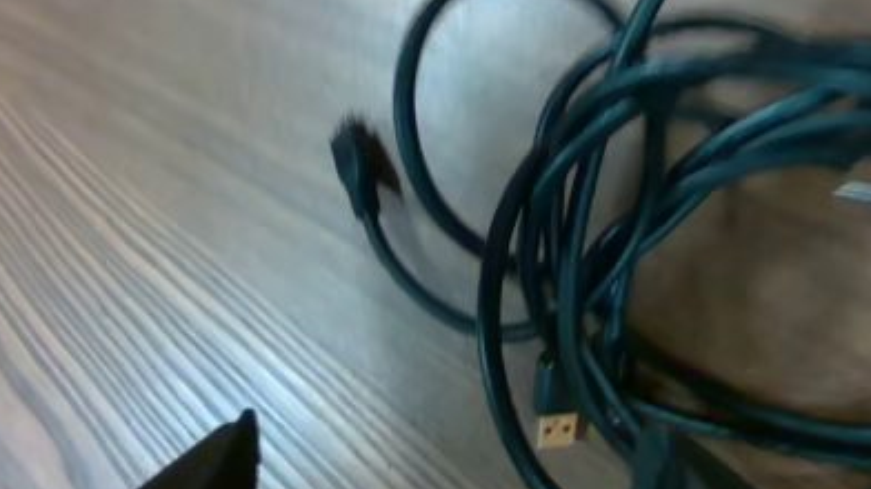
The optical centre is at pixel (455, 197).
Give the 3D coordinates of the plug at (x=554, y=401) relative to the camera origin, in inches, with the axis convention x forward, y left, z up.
(8.4, -1.2, -2.4)
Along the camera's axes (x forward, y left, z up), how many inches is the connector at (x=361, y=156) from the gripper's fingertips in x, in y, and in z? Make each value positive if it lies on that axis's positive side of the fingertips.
(6.7, 1.3, 2.0)
